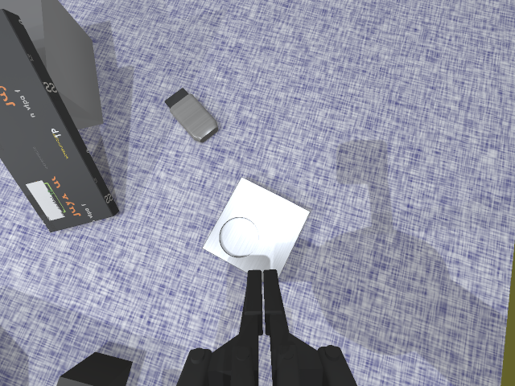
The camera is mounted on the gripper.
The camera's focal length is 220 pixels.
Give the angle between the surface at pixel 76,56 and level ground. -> 90°
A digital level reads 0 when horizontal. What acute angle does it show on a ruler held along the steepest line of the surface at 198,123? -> 0°
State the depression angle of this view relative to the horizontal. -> 79°
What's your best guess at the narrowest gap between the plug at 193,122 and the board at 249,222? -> 5.0 cm
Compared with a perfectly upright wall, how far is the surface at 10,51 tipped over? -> 58°
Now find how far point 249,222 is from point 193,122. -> 10.1 cm
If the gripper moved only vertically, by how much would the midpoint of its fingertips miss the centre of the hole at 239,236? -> 3.0 cm
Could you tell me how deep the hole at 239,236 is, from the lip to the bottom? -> 0.4 cm
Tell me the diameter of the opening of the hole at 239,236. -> 3.1 cm
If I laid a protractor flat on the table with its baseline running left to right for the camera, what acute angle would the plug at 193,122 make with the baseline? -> 49°
